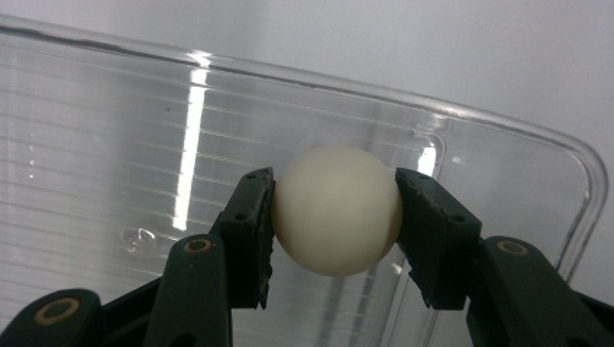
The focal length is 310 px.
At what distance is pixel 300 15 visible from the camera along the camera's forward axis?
0.410ft

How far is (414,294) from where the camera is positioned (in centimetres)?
15.0

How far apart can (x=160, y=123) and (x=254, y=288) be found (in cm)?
9.4

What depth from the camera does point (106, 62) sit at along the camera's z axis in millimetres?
132

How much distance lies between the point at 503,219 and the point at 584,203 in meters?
0.035

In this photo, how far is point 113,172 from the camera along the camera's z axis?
0.465ft

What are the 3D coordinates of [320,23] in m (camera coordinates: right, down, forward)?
(0.006, -0.060, 0.125)

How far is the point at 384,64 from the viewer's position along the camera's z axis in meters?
0.128

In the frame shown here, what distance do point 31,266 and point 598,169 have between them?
26.7cm

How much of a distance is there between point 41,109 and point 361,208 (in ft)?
0.483

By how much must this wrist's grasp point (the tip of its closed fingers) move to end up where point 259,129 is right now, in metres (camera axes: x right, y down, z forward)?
(-0.030, -0.025, 0.022)

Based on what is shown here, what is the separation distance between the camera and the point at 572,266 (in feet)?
0.472

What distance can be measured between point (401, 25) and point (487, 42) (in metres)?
0.035

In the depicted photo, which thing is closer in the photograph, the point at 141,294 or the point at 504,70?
the point at 141,294

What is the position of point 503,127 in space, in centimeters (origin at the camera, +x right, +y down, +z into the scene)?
(8.3, -1.9, 13.1)

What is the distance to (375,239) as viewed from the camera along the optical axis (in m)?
0.081

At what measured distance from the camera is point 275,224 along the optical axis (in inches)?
3.49

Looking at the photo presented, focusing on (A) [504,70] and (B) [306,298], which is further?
(B) [306,298]

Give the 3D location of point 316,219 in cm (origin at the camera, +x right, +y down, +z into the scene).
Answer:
(0.3, 1.1, 7.8)

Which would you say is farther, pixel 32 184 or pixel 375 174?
pixel 32 184

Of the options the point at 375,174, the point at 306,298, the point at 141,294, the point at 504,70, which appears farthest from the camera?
the point at 306,298

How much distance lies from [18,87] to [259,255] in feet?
0.463

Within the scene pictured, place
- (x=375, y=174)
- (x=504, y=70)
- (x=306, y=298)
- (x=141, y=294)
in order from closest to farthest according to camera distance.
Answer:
(x=141, y=294) < (x=375, y=174) < (x=504, y=70) < (x=306, y=298)

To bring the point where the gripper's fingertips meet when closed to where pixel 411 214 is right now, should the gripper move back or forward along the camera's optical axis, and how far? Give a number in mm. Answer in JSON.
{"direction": "back", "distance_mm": 27}

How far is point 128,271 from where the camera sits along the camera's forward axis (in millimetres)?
152

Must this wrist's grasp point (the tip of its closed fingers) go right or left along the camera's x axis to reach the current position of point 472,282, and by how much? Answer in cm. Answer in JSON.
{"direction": "right", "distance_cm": 2.7}

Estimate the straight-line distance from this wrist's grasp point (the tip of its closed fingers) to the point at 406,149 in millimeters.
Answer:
43
